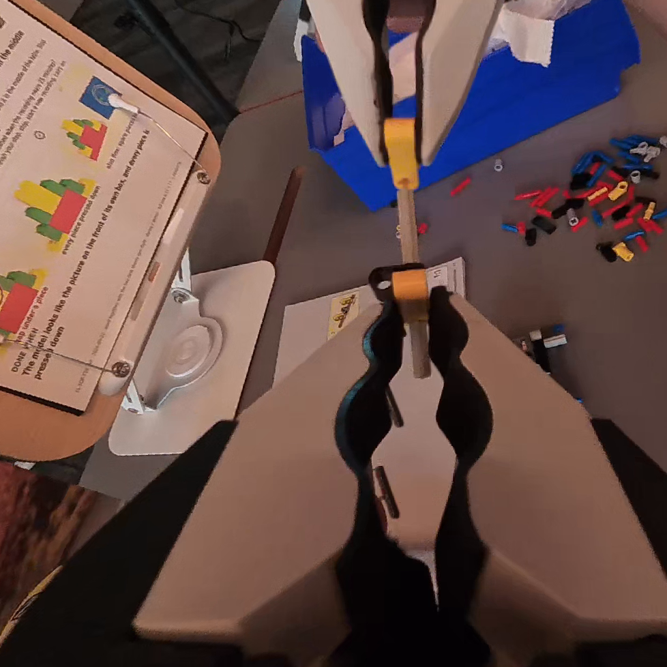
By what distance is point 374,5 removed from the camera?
0.16 metres

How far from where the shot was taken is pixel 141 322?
0.45m

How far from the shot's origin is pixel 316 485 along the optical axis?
0.08 m

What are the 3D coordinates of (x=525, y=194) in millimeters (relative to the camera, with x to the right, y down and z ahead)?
(178, -124, 485)

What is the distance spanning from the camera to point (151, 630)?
0.215 ft

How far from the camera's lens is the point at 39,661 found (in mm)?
64

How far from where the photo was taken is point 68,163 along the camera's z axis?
47.5 cm

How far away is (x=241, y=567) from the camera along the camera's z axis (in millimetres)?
72

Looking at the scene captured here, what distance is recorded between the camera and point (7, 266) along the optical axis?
430mm

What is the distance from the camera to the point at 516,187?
1.649ft
